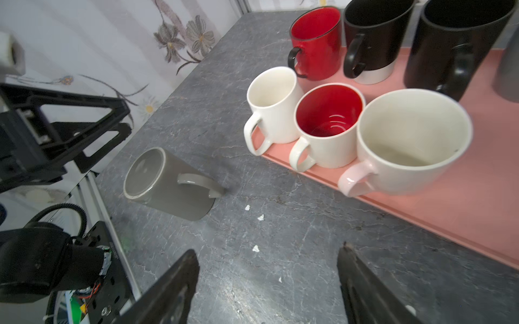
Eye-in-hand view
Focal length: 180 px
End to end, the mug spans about 13.5 centimetres.
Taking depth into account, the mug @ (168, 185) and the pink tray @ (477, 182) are 37.4 centimetres apart.
